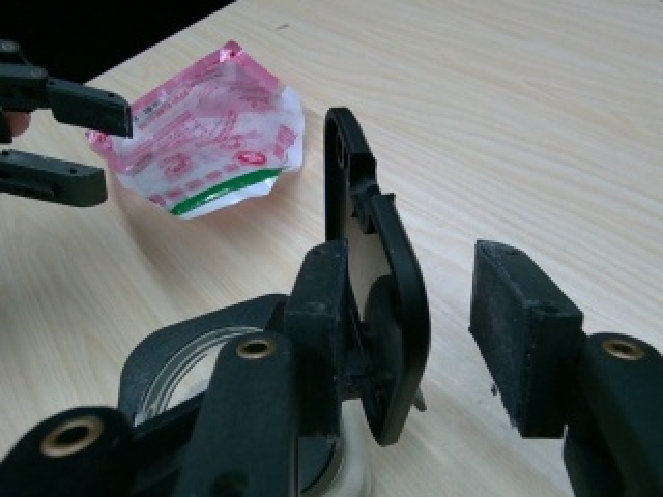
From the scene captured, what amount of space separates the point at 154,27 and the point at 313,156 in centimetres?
51.0

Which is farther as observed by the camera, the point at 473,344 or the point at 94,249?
the point at 94,249

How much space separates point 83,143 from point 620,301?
44.0 cm

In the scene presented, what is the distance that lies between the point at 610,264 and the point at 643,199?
0.182ft

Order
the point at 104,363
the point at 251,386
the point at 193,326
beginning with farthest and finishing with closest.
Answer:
the point at 104,363, the point at 193,326, the point at 251,386

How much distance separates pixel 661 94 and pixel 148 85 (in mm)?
454

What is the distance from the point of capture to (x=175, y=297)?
0.294 meters

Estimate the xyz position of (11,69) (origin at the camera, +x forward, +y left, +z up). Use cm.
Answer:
(24.2, 16.1, 9.1)

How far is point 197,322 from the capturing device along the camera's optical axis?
17.7 centimetres

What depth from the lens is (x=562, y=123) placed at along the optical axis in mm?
311

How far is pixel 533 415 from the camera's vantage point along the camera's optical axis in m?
0.075

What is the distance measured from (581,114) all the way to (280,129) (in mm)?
223

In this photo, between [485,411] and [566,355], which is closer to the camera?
[566,355]

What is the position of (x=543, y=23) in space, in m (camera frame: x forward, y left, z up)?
(0.388, -0.192, 0.203)

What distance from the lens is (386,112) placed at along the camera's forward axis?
36.0cm

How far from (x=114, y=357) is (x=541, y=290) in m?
0.266

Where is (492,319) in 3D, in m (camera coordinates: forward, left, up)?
(0.089, -0.033, -0.015)

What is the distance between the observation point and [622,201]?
0.855 ft

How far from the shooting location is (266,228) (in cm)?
31.3

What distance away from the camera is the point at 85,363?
27.9cm

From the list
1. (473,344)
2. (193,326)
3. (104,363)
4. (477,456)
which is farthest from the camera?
(104,363)

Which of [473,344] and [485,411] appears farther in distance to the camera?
[473,344]

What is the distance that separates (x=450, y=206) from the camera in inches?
11.36
